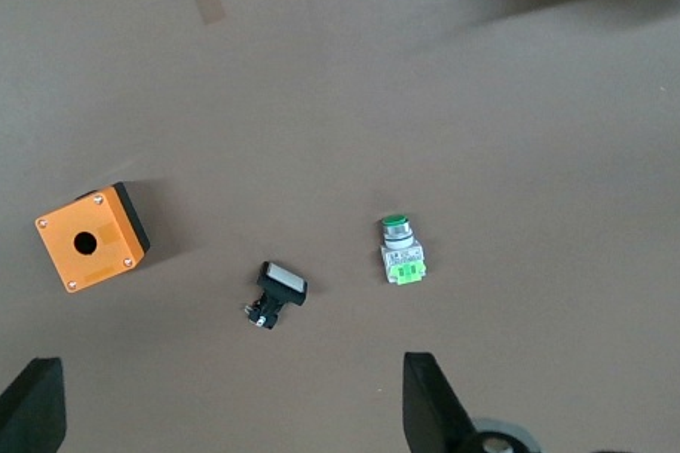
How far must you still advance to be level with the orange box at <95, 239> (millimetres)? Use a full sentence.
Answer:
The remaining forward travel before the fingers are even with the orange box at <95, 239> is 368 mm.
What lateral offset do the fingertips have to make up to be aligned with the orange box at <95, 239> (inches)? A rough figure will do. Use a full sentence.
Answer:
The lateral shift required before the jaws line up with the orange box at <95, 239> is 6 in to the left.
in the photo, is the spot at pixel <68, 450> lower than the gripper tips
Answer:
Yes.
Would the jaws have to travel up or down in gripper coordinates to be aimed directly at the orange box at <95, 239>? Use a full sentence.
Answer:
In the end effector's frame, pointing straight at the orange box at <95, 239> requires the gripper to move down.
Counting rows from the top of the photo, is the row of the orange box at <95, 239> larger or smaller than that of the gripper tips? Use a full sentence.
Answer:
The row number is smaller for the orange box at <95, 239>.
